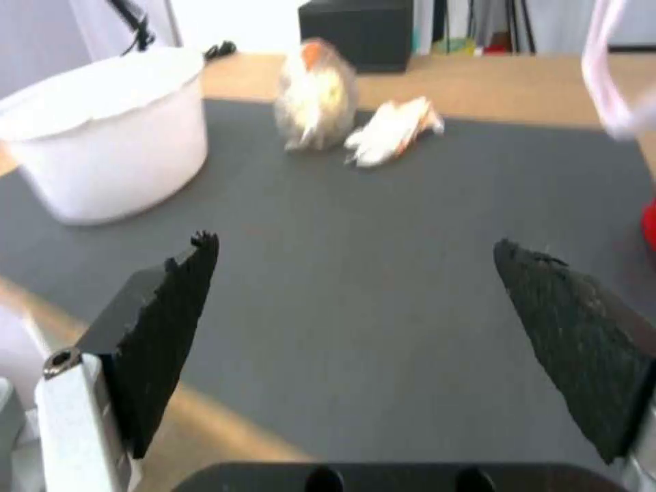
Input: Tell me the distance from the viewpoint to the spot at [402, 172]. Use centimetres. Return JSON.
Output: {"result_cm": 38.0}
Input: Camera-to-spot at [570, 75] range (centimetres)? Return JSON.
Output: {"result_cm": 52.7}
Input: What's the depth of the knotted bag seen at [315, 96] in this frame (centimetres)? Return JSON.
Output: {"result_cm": 39.8}
Input: What's the depth of the spot at [124, 172] in this frame (centimetres)? Return JSON.
Output: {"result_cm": 34.5}
Input: I need the actual distance from the knotted bag seen at [315, 96] to the spot at [124, 172], not the on-screen one. Use centimetres. Return JSON.
Output: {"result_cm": 21.7}
